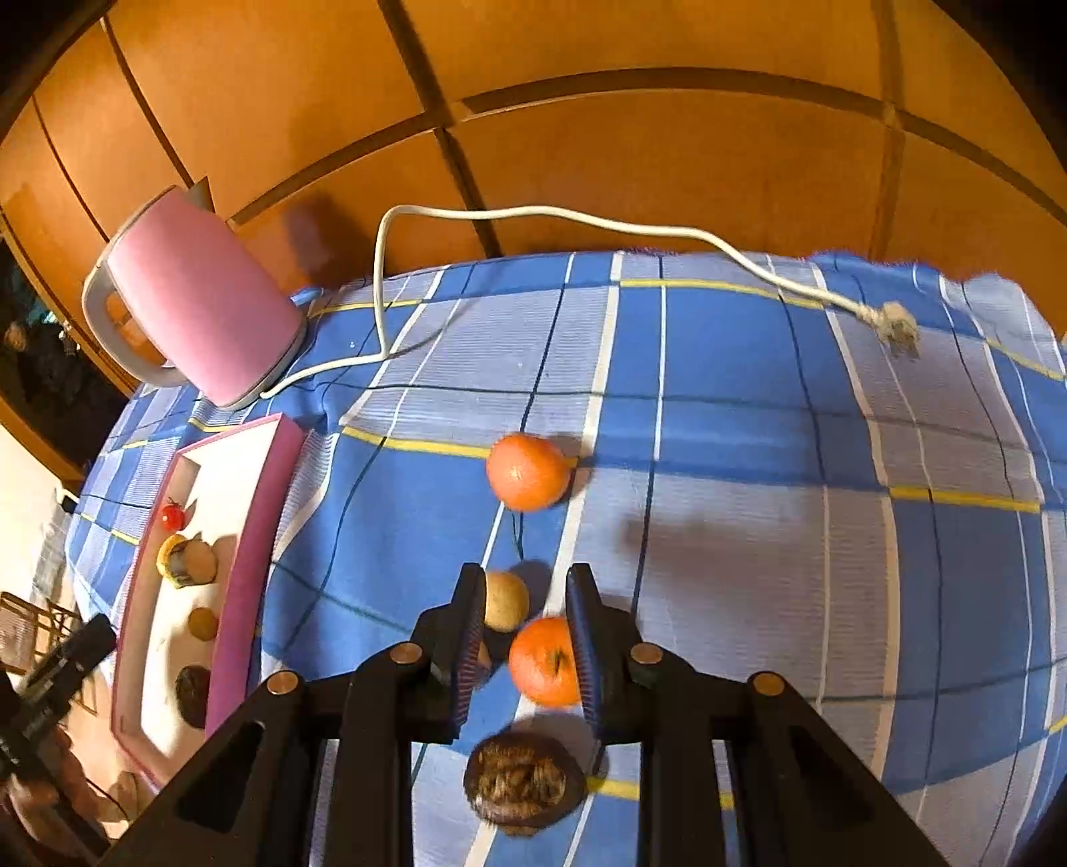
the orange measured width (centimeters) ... 4.2
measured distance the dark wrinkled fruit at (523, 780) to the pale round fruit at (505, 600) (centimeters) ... 7.8
